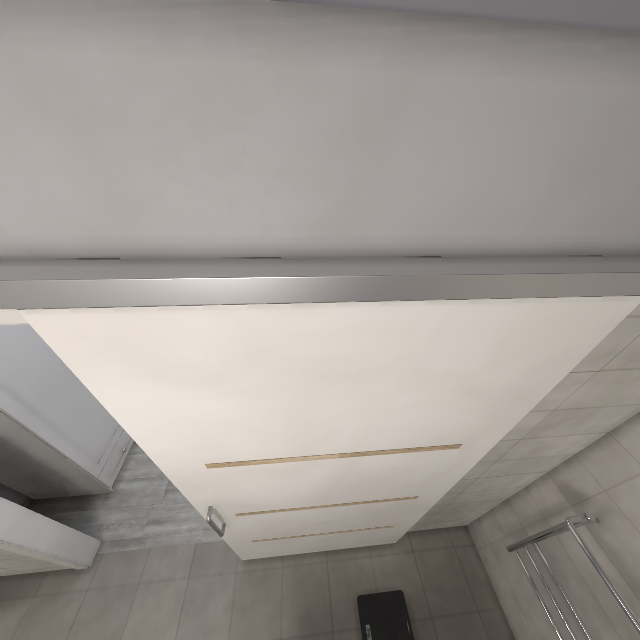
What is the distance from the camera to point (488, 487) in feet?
4.350

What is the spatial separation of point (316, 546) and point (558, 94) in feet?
7.182

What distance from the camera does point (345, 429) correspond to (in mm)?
683

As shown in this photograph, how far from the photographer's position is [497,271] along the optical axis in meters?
0.405

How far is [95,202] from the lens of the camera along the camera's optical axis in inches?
13.42

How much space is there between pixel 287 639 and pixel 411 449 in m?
1.629

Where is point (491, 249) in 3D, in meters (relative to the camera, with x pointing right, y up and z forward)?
(0.300, 0.123, 0.440)

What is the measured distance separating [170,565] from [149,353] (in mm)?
2088

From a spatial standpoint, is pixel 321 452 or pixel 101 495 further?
pixel 101 495

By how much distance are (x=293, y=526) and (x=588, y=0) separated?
171.3cm

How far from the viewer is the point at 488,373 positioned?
1.895 ft

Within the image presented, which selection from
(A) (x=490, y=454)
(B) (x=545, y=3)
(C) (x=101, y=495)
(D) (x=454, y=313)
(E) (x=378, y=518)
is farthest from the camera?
(C) (x=101, y=495)

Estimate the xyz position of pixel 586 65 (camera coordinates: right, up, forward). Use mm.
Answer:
(315, 300, 297)

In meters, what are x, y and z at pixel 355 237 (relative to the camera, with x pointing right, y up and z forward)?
(0.057, 0.132, 0.404)

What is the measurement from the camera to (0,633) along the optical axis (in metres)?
1.422

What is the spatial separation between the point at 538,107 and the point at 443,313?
0.294 m

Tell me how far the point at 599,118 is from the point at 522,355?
0.411 metres

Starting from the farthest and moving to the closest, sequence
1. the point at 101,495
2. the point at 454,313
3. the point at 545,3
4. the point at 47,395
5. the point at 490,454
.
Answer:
the point at 101,495, the point at 47,395, the point at 490,454, the point at 454,313, the point at 545,3

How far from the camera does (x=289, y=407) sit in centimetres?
59.3

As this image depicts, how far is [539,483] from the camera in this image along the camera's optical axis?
1295 millimetres

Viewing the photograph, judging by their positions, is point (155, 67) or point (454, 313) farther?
point (454, 313)

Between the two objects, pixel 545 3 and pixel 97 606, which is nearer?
pixel 545 3

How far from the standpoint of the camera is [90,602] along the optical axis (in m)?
1.523
